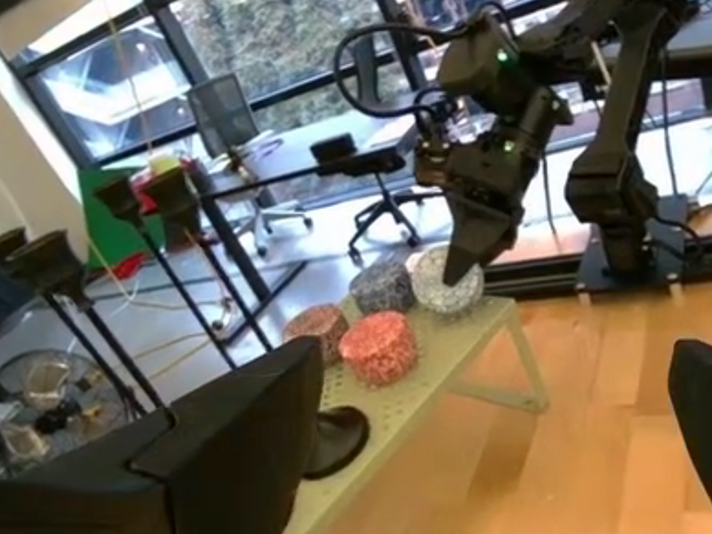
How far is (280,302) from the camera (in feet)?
11.278

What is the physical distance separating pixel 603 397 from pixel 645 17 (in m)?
0.438

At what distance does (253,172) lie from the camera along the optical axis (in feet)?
8.506

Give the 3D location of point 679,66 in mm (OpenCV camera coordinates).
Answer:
(539, -335, 915)

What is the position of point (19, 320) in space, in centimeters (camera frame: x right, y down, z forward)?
(-227.6, 36.8, 439.4)

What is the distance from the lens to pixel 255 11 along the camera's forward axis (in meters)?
3.979

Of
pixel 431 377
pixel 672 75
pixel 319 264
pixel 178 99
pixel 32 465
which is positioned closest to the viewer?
pixel 431 377

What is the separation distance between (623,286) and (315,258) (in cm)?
313.7

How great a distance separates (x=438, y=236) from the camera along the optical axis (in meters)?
3.165

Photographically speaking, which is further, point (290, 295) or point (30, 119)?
point (30, 119)

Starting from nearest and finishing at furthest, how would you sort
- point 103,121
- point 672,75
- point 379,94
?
point 672,75 → point 379,94 → point 103,121

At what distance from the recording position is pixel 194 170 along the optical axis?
2806mm

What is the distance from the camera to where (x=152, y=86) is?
15.048ft

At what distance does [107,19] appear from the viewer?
4.392m

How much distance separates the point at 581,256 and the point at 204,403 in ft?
2.485

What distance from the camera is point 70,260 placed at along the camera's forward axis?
0.355 meters

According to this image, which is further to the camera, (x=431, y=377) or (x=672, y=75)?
(x=672, y=75)

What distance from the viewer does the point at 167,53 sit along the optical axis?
439.5 cm

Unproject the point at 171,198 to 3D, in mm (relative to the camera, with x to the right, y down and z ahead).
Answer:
(-112, -43, 385)

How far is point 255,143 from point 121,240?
2276mm

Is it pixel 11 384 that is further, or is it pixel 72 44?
pixel 72 44

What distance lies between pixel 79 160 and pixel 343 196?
2476 millimetres

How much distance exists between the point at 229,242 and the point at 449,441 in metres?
2.872
